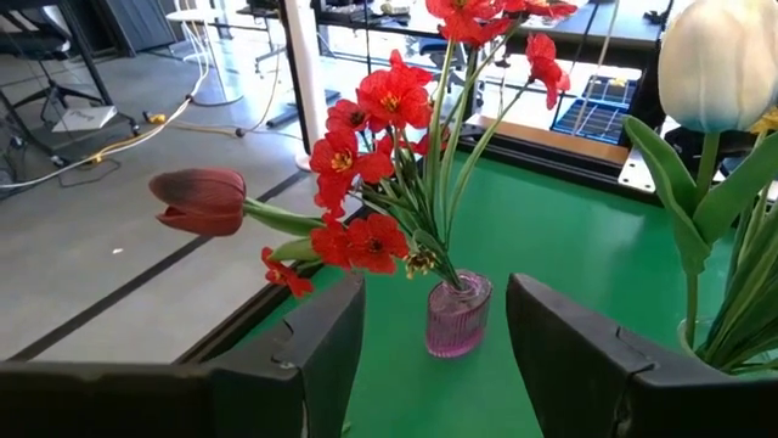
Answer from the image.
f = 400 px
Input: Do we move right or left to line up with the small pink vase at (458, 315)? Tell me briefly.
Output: Pretty sure it's right.
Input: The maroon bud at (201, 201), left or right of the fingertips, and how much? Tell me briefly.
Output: Looks like 0.111 m to the left.
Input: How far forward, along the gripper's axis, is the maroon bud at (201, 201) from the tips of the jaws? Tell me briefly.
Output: Close to 0.100 m.
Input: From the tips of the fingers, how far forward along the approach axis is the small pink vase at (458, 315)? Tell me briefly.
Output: 0.204 m forward.
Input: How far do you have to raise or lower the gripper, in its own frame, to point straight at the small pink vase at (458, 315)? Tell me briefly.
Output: It's 0.141 m down in the gripper's frame.
